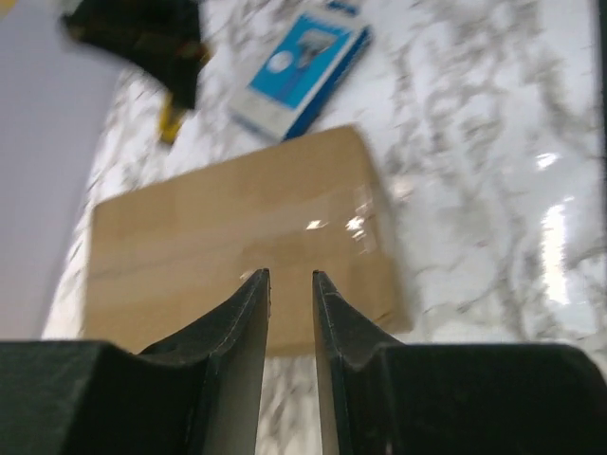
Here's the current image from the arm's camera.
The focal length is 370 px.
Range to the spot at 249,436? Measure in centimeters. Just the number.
10.9
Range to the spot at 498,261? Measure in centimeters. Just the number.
37.4
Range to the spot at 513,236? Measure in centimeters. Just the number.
37.5
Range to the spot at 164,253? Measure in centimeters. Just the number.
29.0
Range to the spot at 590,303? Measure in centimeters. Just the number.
33.8
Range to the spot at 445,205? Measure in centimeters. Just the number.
40.7
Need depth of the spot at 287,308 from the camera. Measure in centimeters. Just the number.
24.4
